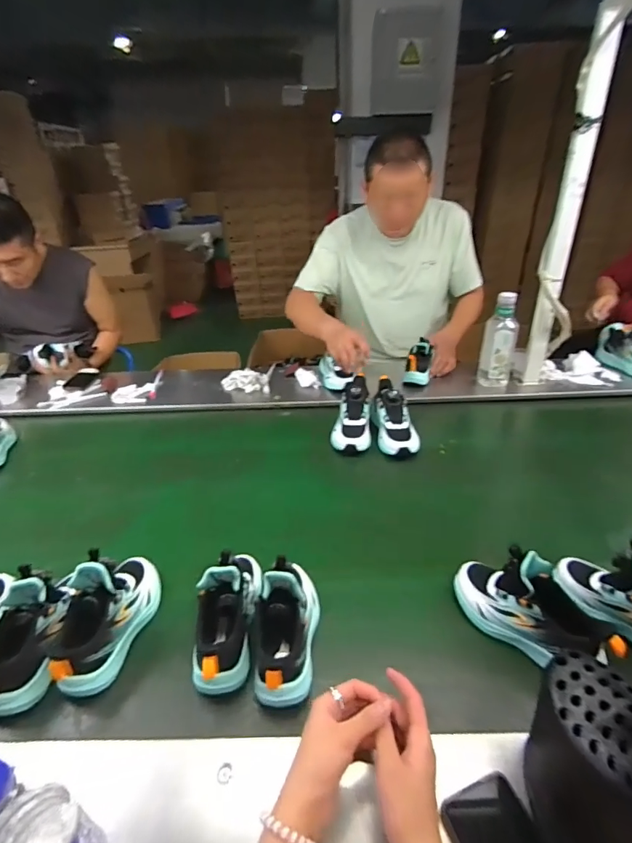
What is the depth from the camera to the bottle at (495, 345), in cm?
114.7
